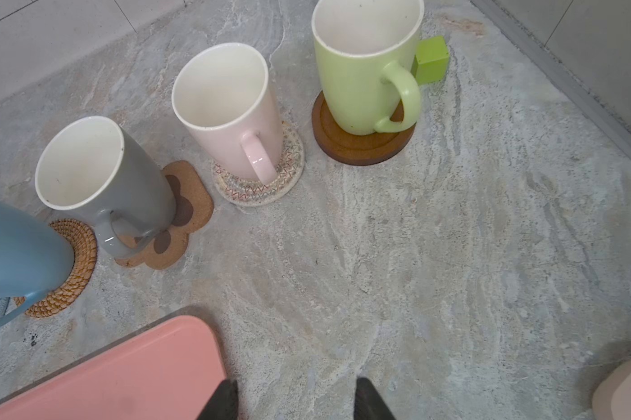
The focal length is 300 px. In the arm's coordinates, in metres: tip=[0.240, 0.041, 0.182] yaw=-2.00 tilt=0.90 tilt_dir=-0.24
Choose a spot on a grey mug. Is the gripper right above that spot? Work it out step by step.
Grey mug: at (110, 185)
Going straight down, the gripper lands at: (341, 373)
Gap right in the image ≈ -0.160 m
Gap up in the image ≈ 0.123 m
Image right, in the arm's axes = (cos(yaw), sin(yaw)) = (cos(-2.00), sin(-2.00)) = (-0.416, -0.909)
Image up, in the arm's axes = (-sin(yaw), cos(yaw)) = (0.909, -0.416)
Move = gap right × image right + gap up × image up = -0.160 × (-0.416, -0.909) + 0.123 × (0.909, -0.416) = (0.178, 0.094) m
Goal = tip + move = (0.240, 0.041) + (0.178, 0.094) = (0.418, 0.135) m
Length of the move = √(0.178² + 0.094²) = 0.201 m
Lined up (within 0.02 m)? 0.201 ≥ 0.02, so no
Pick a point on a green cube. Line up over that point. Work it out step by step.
Green cube: at (431, 52)
Going straight down, the gripper lands at: (341, 373)
Gap right in the image ≈ 0.110 m
Gap up in the image ≈ 0.277 m
Image right, in the arm's axes = (cos(yaw), sin(yaw)) = (cos(-2.00), sin(-2.00)) = (-0.416, -0.909)
Image up, in the arm's axes = (-sin(yaw), cos(yaw)) = (0.909, -0.416)
Move = gap right × image right + gap up × image up = 0.110 × (-0.416, -0.909) + 0.277 × (0.909, -0.416) = (0.206, -0.215) m
Goal = tip + move = (0.240, 0.041) + (0.206, -0.215) = (0.446, -0.174) m
Length of the move = √(0.206² + (-0.215)²) = 0.298 m
Lined up before the move (within 0.02 m)? 0.298 ≥ 0.02, so no
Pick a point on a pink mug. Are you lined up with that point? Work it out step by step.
Pink mug: at (224, 103)
Going straight down, the gripper lands at: (341, 373)
Gap right in the image ≈ -0.090 m
Gap up in the image ≈ 0.216 m
Image right, in the arm's axes = (cos(yaw), sin(yaw)) = (cos(-2.00), sin(-2.00)) = (-0.416, -0.909)
Image up, in the arm's axes = (-sin(yaw), cos(yaw)) = (0.909, -0.416)
Move = gap right × image right + gap up × image up = -0.090 × (-0.416, -0.909) + 0.216 × (0.909, -0.416) = (0.234, -0.008) m
Goal = tip + move = (0.240, 0.041) + (0.234, -0.008) = (0.474, 0.033) m
Length of the move = √(0.234² + (-0.008)²) = 0.234 m
Lined up (within 0.02 m)? 0.234 ≥ 0.02, so no
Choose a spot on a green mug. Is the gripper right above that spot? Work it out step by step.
Green mug: at (368, 15)
Going straight down, the gripper lands at: (341, 373)
Gap right in the image ≈ 0.046 m
Gap up in the image ≈ 0.266 m
Image right, in the arm's axes = (cos(yaw), sin(yaw)) = (cos(-2.00), sin(-2.00)) = (-0.416, -0.909)
Image up, in the arm's axes = (-sin(yaw), cos(yaw)) = (0.909, -0.416)
Move = gap right × image right + gap up × image up = 0.046 × (-0.416, -0.909) + 0.266 × (0.909, -0.416) = (0.223, -0.152) m
Goal = tip + move = (0.240, 0.041) + (0.223, -0.152) = (0.463, -0.111) m
Length of the move = √(0.223² + (-0.152)²) = 0.270 m
Lined up (within 0.02 m)? 0.270 ≥ 0.02, so no
